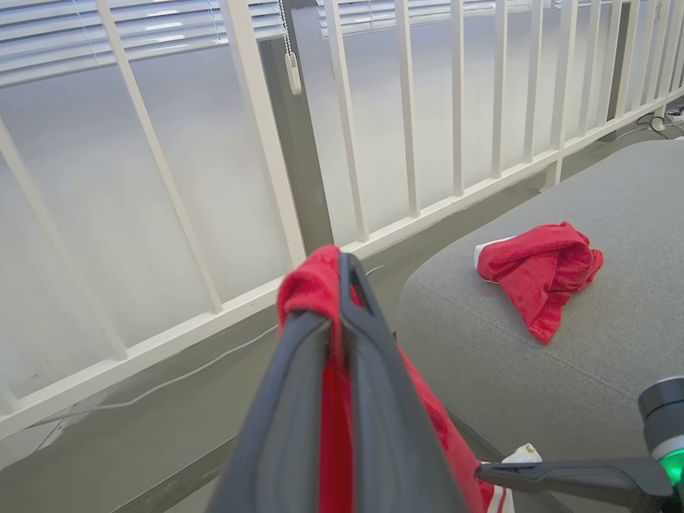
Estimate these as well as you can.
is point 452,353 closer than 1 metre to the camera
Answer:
yes
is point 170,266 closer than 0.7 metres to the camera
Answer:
no
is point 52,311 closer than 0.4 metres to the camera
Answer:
no
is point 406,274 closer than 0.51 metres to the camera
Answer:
no
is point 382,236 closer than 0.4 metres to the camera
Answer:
no
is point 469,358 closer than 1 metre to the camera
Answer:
yes
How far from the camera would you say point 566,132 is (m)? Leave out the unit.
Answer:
1.478
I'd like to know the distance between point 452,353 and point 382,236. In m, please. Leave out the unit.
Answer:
0.443
